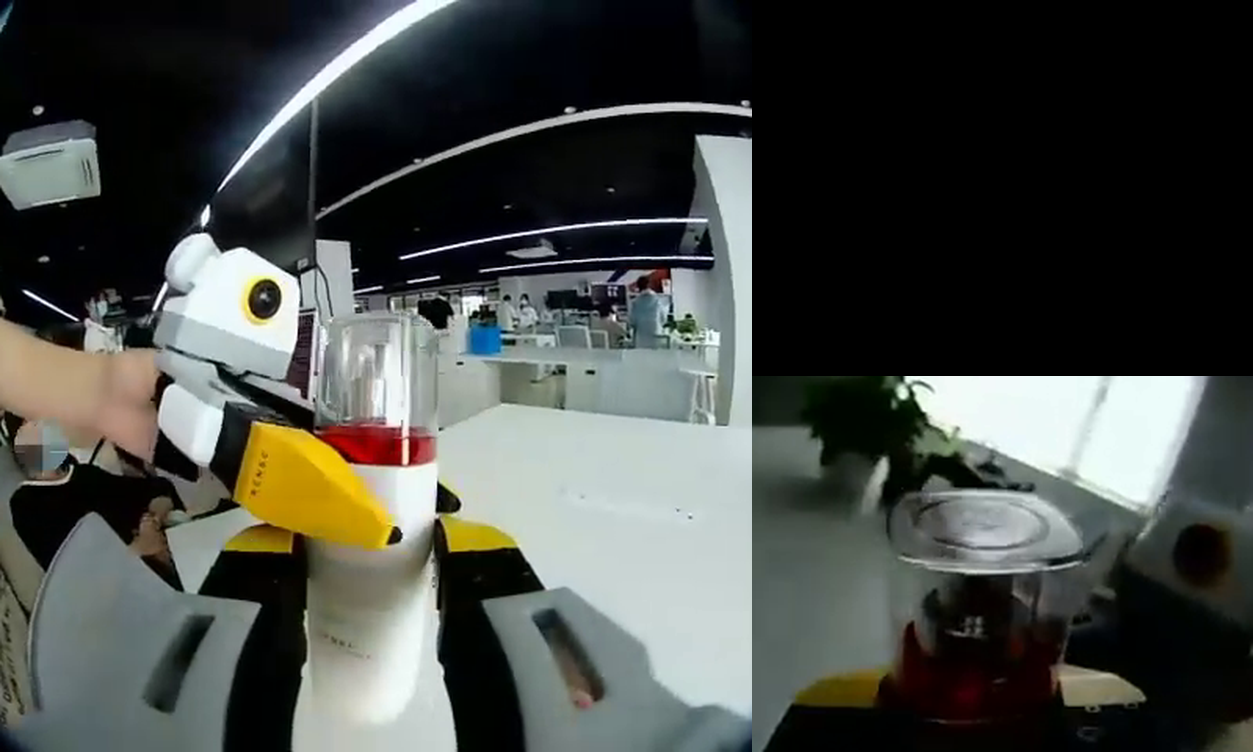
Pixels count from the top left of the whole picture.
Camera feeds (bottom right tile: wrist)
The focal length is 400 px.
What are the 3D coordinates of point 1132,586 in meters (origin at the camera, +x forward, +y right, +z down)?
(0.189, 0.064, 0.012)

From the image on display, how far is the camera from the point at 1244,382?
1.841 m

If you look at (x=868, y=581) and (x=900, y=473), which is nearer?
(x=868, y=581)

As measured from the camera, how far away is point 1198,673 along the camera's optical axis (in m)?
0.165

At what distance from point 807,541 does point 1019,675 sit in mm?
688

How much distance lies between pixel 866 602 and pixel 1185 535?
1.720 feet

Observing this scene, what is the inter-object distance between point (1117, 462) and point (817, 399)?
1738 mm

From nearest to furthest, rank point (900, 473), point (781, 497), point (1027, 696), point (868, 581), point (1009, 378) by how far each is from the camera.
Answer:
point (1027, 696), point (868, 581), point (781, 497), point (900, 473), point (1009, 378)

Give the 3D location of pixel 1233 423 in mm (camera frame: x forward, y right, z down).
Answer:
(1935, 1357, -733)

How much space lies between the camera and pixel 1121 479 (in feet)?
7.208

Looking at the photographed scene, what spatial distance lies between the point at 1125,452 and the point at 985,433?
32.13 inches

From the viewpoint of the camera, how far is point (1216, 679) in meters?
0.162

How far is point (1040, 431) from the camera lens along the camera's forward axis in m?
2.177

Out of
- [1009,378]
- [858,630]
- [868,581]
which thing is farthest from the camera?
[1009,378]

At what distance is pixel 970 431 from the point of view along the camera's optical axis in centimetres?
222.6

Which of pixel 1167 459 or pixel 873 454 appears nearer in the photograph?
pixel 873 454

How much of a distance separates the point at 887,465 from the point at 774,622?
25.45 inches

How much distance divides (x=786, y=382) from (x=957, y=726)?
2809 millimetres

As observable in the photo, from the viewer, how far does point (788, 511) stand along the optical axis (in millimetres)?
738

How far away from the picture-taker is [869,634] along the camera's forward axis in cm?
53.1

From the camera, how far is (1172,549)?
16.9 centimetres

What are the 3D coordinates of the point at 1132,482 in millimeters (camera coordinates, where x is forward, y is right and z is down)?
(2192, 758, -443)

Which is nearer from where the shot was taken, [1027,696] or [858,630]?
[1027,696]
